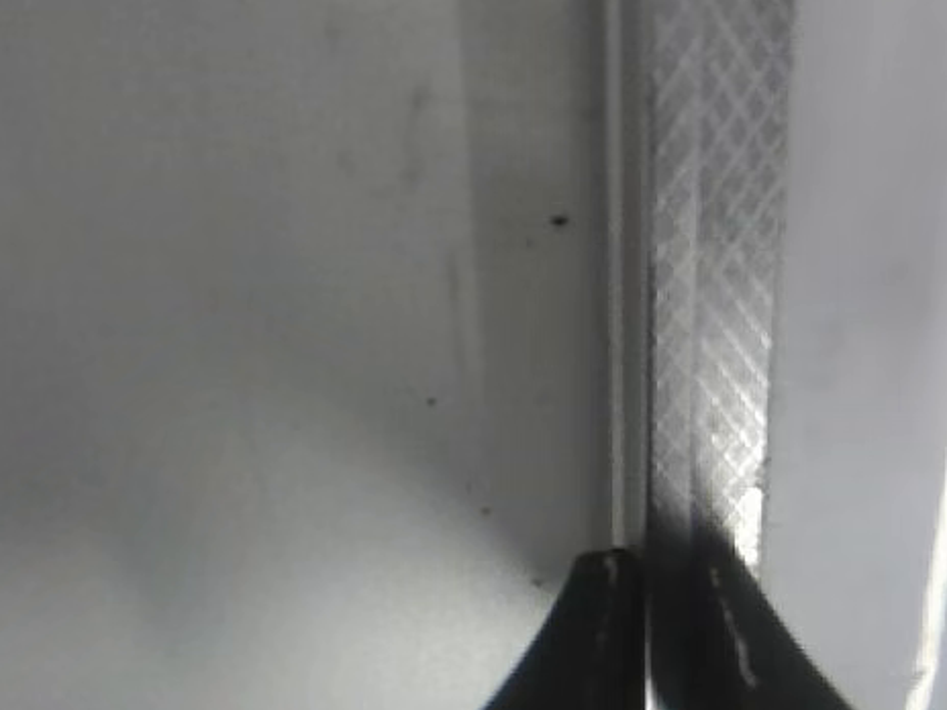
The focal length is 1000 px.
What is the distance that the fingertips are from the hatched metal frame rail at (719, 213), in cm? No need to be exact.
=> about 5 centimetres
